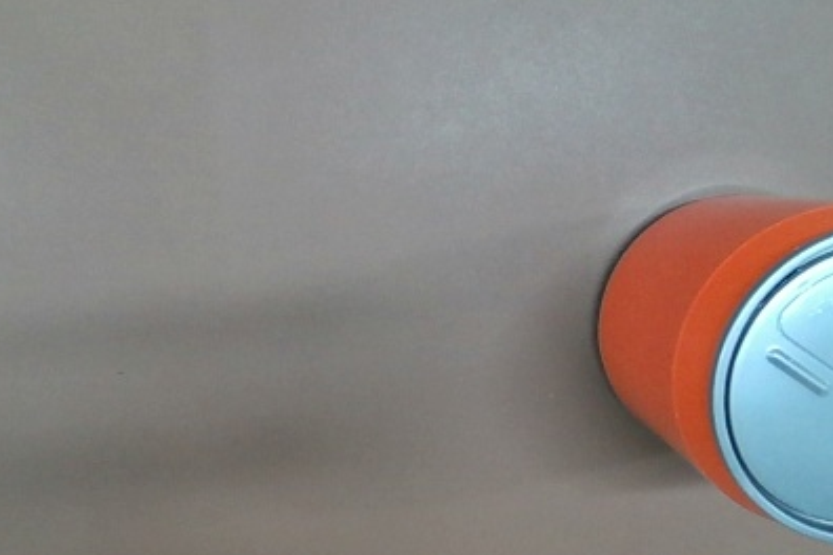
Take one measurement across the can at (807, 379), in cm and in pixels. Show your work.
Real size ≈ 17.5 cm
Endpoints: (807, 200), (807, 535)
Size in pixels = 535 - 200 = 335 px
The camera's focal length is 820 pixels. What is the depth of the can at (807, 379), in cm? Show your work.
Depth = focal length · real size / size in pixels = 820 · 17.5 / 335 = 42.8 cm
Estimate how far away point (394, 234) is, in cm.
60.2
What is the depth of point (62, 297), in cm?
62.6
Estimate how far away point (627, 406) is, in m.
0.615
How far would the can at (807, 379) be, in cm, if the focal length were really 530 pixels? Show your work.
Depth = focal length · real size / size in pixels = 530 · 17.5 / 335 = 27.7 cm
